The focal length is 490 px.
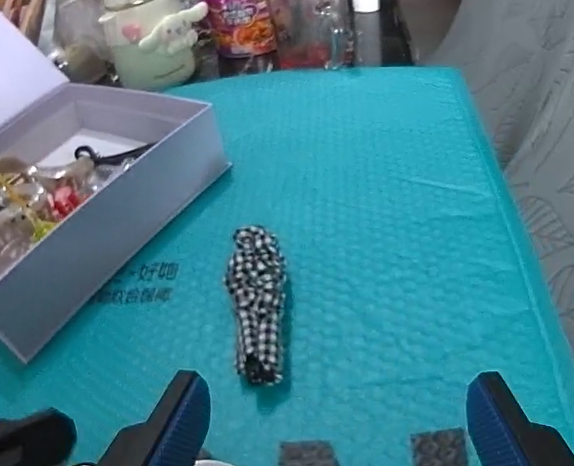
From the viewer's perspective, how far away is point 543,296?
23.2 centimetres

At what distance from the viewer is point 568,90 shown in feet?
1.34

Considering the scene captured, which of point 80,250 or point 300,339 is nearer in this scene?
point 300,339

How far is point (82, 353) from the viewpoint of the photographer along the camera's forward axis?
27.1cm

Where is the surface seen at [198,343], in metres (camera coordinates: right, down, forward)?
(-0.050, 0.061, 0.263)

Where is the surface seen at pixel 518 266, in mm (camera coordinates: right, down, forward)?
(131, 19, 253)

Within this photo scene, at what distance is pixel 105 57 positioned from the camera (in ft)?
1.84

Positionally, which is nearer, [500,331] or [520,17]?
[500,331]

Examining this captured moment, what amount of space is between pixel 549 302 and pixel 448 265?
6.3 cm

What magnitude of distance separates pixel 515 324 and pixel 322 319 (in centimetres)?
10.4

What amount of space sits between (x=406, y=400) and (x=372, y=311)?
5.8cm

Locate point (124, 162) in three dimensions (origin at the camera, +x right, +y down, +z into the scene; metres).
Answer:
(-0.131, -0.056, 0.371)

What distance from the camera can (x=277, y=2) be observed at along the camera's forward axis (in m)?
0.44

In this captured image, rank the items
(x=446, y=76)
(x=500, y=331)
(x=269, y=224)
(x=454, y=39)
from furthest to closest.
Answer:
(x=454, y=39)
(x=446, y=76)
(x=269, y=224)
(x=500, y=331)

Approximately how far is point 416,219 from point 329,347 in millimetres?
106

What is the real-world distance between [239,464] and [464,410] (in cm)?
10.7

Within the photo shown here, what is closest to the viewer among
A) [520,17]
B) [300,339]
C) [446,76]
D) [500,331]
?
[500,331]

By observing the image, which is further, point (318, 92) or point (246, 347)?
point (318, 92)

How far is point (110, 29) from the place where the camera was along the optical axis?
0.48 metres

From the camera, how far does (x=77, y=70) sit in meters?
0.56

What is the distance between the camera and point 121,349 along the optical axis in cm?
26.8

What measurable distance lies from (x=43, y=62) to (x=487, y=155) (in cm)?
45.3

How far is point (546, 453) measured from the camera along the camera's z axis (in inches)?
2.99
